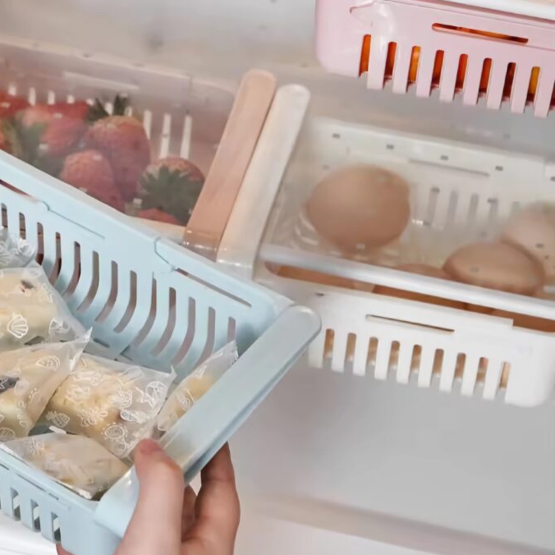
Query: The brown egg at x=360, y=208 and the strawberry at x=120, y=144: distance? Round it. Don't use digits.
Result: Five inches.
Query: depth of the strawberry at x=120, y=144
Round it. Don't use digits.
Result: Thirty-six inches.
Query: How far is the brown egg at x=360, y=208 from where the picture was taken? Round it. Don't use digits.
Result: Thirty-five inches.
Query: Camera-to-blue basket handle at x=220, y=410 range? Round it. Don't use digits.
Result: Twenty-seven inches.
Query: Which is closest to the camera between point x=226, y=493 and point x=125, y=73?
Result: Point x=226, y=493.
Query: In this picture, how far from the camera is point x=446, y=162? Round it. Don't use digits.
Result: Thirty-six inches.
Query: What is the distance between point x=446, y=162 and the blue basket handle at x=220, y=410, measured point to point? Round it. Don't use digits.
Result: Ten inches.
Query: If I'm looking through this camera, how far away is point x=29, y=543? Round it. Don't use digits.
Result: Thirty-three inches.
